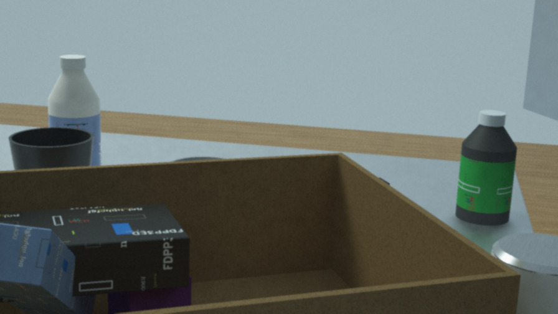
- the bottle @ (486, 172) distance from lens: 96.3 centimetres
- viewer distance to the point at (473, 273): 57.6 centimetres
- estimated 3D distance, the bottle @ (486, 172) to the point at (18, 290): 58.4 centimetres
- the point at (35, 194) camera range: 72.0 centimetres
- farther from viewpoint the point at (458, 212) vs the point at (287, 281): the point at (458, 212)
